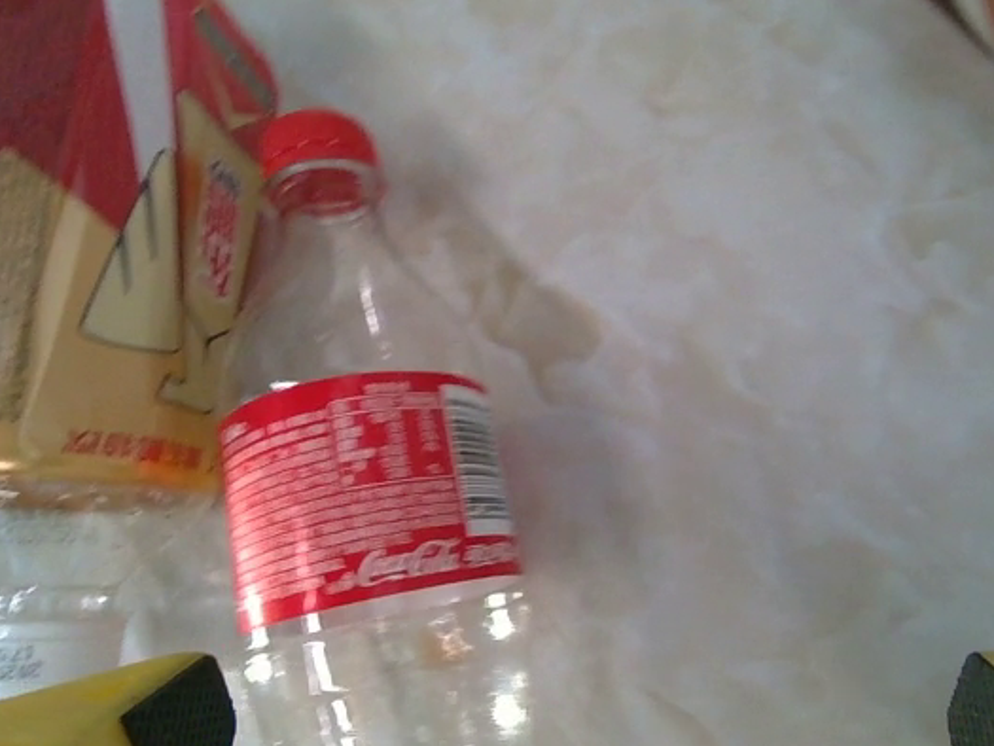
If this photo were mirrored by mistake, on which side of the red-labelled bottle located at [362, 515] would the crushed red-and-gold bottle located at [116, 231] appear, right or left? right
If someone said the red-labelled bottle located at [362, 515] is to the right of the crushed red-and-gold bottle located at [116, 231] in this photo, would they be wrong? no
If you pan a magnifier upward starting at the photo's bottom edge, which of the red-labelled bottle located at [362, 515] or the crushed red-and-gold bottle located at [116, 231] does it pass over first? the red-labelled bottle
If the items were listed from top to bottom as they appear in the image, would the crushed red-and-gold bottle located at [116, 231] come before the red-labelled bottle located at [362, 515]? yes
